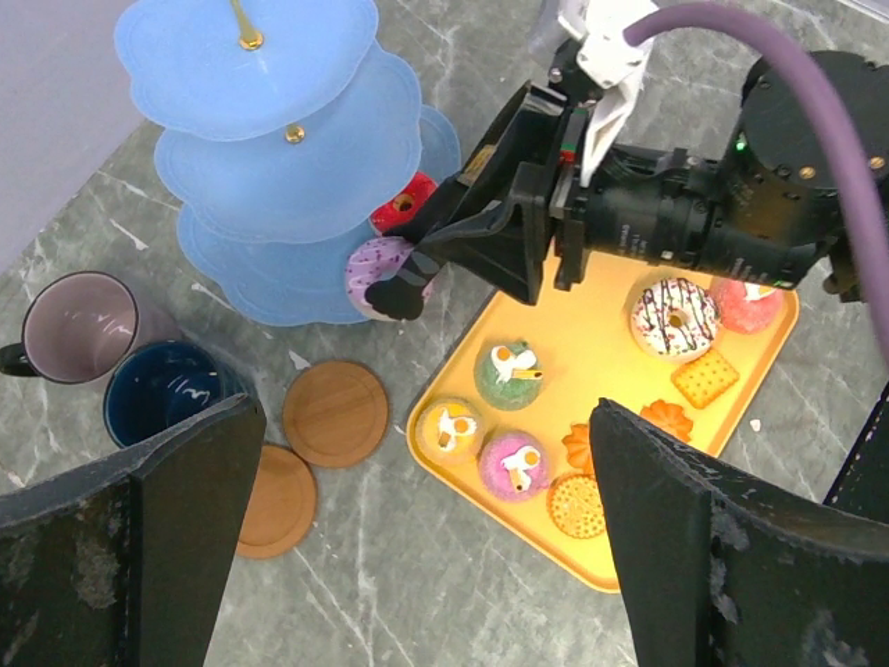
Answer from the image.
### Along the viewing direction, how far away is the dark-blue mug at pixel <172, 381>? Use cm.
The dark-blue mug at pixel <172, 381> sits 48.4 centimetres from the camera.

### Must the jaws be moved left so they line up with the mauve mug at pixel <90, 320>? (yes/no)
yes

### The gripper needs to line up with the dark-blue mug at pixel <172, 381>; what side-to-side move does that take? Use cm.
In the left-right direction, the dark-blue mug at pixel <172, 381> is displaced from the claw by 21.8 centimetres left.

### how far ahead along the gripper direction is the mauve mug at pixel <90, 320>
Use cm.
The approach-axis offset between the TCP and the mauve mug at pixel <90, 320> is 23.7 centimetres.

